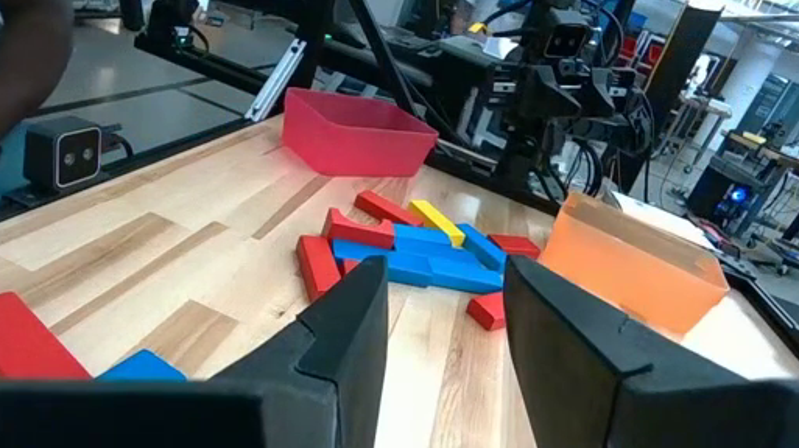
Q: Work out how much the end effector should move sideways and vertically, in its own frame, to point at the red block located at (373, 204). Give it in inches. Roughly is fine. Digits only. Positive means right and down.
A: (-1, +6)
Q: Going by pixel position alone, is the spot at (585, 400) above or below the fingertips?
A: below
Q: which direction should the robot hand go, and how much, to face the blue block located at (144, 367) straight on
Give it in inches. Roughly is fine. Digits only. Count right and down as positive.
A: (-5, +4)
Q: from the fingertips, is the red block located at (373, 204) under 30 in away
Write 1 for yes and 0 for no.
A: 1
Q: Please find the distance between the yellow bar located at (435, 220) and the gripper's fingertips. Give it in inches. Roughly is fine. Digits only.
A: 18
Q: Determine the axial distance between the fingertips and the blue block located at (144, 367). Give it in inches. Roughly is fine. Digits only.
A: 4
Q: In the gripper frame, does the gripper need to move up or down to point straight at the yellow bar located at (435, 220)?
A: down
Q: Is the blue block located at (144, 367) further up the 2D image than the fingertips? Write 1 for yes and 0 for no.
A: 0
